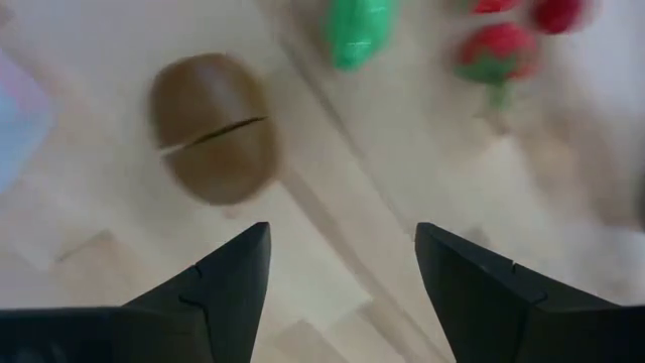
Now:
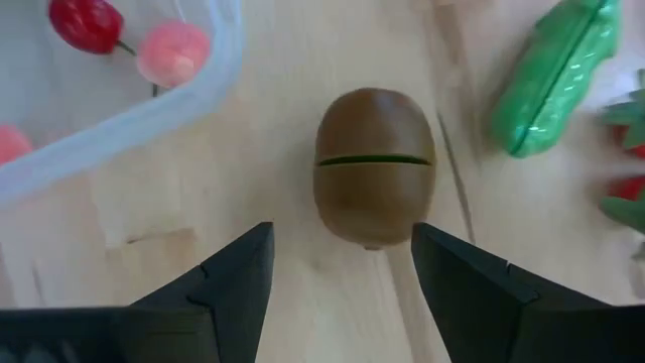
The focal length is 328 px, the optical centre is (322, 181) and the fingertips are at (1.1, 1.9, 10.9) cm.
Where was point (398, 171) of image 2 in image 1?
[237, 139]
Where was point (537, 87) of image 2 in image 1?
[350, 8]
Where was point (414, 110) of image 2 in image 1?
[237, 69]
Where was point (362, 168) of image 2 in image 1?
[208, 148]
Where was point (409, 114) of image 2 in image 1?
[233, 76]
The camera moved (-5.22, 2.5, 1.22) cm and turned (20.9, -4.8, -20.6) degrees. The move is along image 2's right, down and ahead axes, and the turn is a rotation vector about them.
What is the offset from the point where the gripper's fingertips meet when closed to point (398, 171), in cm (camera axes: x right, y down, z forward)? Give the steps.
In image 1: (237, 139)
Lens distortion: small
Without the rotation = (237, 139) rotated by (-20.9, 4.8, 20.6) degrees = (264, 235)
Disparity in x = 264 - 398 = -134 px
Pixels from centre = 264 - 322 = -58 px
Depth = (focal length * move right - pixels from centre * move ahead) / disparity = (328 * (-5.22) - (-58) * 1.22) / (-134) = (-1712.16 - (-70.76)) / (-134) = -1641.4 / (-134) = 12.2 cm
Right of the camera = (x - centre x) * depth / focal length = (398 - 322) * 12.2 / 328 = 2.8 cm
Down from the camera = (y - centre y) * depth / focal length = (171 - 181) * 12.2 / 328 = -0.4 cm
Offset = (right, down, depth) - fingertips = (2.8, -0.4, 12.2) - (1.1, 1.9, 10.9) = (1.7, -2.3, 1.3) cm
Between the fingers? no
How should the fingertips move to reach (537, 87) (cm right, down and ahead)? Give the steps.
In image 1: (350, 8)
Lens distortion: small
Without the rotation = (350, 8) rotated by (-20.9, 4.8, 20.6) degrees = (407, 161)
Disparity in x = 407 - 537 = -130 px
Pixels from centre = 407 - 322 = 85 px
Depth = (focal length * move right - pixels from centre * move ahead) / disparity = (328 * (-5.22) - 85 * 1.22) / (-130) = (-1712.16 - 103.7) / (-130) = -1815.86 / (-130) = 14.0 cm
Right of the camera = (x - centre x) * depth / focal length = (537 - 322) * 14.0 / 328 = 9.2 cm
Down from the camera = (y - centre y) * depth / focal length = (87 - 181) * 14.0 / 328 = -4.0 cm
Offset = (right, down, depth) - fingertips = (9.2, -4.0, 14.0) - (1.1, 1.9, 10.9) = (8.1, -5.9, 3.1) cm
Between the fingers? no
